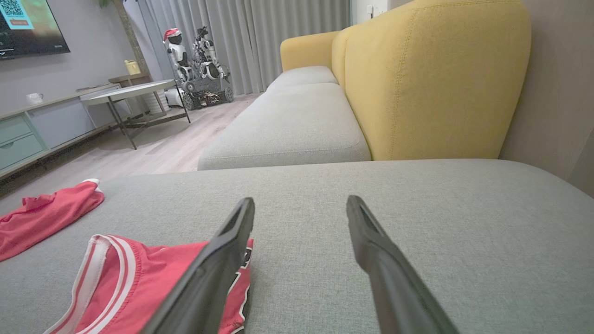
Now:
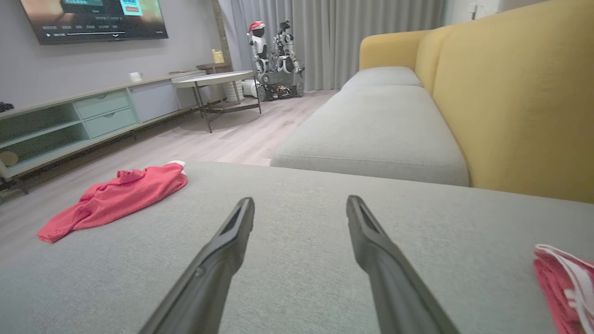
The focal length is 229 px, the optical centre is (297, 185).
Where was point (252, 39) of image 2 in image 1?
[169, 46]
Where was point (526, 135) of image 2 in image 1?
[398, 113]
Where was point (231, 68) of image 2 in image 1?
[150, 79]
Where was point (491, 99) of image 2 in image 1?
[374, 88]
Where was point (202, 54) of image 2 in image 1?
[114, 66]
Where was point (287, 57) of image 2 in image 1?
[210, 63]
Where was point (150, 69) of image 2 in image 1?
[52, 88]
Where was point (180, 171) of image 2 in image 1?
[94, 189]
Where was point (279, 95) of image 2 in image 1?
[208, 102]
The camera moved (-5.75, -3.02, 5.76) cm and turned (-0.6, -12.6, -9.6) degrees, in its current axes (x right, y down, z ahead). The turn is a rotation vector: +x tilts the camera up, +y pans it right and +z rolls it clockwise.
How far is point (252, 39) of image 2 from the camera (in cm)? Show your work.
Match in image 1: (169, 46)
Lens distortion: small
Corrected for the turn = (169, 46) rotated by (0.6, 12.6, 9.6) degrees = (250, 40)
Parallax in x = 250 - 252 = -2 px, too small to triangulate
Depth by eye: about 339.9 cm
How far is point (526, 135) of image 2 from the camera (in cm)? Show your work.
Match in image 1: (398, 113)
Lens distortion: too large to triangulate
Depth by eye: about 42.9 cm
